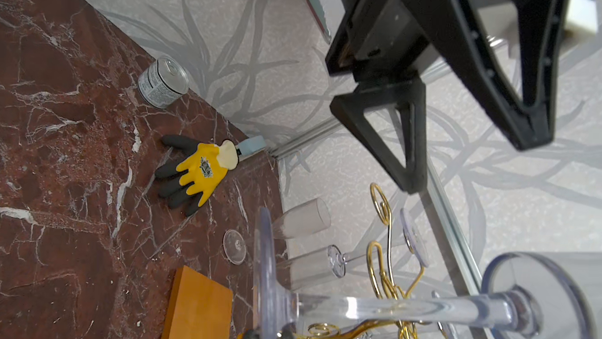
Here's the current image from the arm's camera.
In order to be centred horizontally, the tin can near (x=163, y=81) would have to be shifted to the right.
Considering only the image's vertical axis, the way the tin can near (x=163, y=81) lies from the glove near (x=199, y=172) is up.
The direction the glove near (x=199, y=172) must move sideways to be horizontally centred in the image is right.
